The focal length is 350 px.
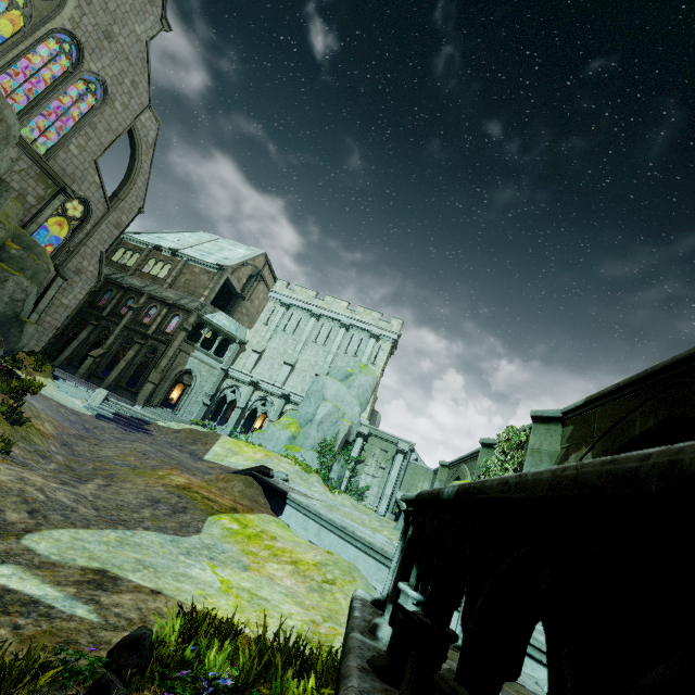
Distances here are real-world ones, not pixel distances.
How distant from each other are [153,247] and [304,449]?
26221mm

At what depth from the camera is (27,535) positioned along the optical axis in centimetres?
457

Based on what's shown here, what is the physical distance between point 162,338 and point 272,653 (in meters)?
31.5

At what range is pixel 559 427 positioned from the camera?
959 cm

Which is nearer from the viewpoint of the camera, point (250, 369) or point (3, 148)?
point (3, 148)

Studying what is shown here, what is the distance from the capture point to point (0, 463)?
21.1 ft

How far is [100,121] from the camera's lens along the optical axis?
23.6 m

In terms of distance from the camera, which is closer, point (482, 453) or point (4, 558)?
point (4, 558)

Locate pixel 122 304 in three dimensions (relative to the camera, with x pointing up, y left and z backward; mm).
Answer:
(3940, 20699, -31922)

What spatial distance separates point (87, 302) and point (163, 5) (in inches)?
944

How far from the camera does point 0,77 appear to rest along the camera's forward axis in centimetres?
2697

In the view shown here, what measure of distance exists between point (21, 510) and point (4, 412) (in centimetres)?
600

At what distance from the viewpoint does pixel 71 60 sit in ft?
69.1

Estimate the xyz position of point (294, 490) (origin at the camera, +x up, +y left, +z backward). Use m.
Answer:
(-5.78, 2.13, -14.07)

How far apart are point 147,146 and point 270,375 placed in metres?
20.9

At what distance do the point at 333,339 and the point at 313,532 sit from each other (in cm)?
2462

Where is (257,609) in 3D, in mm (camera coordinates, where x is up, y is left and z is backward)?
(-3632, 1241, -4812)

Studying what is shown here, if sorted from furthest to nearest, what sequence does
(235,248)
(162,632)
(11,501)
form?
(235,248) > (11,501) > (162,632)

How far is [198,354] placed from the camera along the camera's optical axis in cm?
3130

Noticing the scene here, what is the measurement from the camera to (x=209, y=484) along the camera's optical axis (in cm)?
1202

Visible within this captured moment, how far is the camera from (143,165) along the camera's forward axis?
27.5 meters

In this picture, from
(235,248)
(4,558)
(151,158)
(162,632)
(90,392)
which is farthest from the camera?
(235,248)

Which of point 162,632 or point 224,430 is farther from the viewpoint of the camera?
point 224,430
